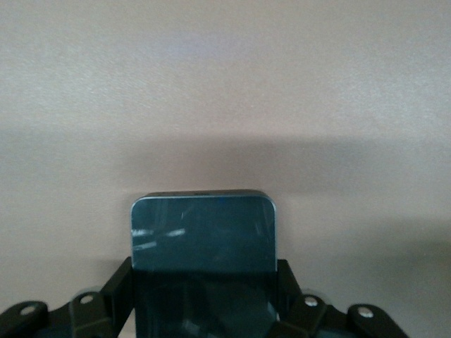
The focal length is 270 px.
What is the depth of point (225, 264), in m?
0.140
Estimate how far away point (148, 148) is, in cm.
14.5
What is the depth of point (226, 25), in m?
0.138
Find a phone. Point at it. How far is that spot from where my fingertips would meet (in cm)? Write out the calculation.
Where the fingertips would meet: at (209, 269), depth ≈ 16.4 cm
Phone: at (204, 260), depth ≈ 14.0 cm
Ahead = object depth - fingertip depth = 14.0 - 16.4 = -2.4 cm
Right of the fingertips ≈ -0.1 cm
Down from the fingertips ≈ -1.3 cm
Total distance = √(ahead² + right² + down²) = √((-2.4)² + (-0.1)² + (-1.3)²) = 2.7 cm
